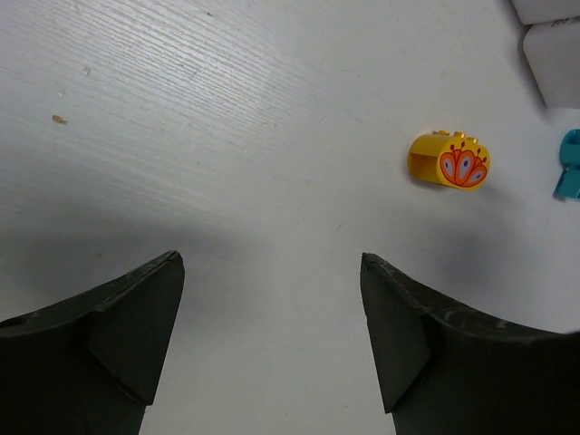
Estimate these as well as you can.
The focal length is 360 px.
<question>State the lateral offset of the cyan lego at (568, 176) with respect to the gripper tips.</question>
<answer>Right by 0.325 meters.</answer>
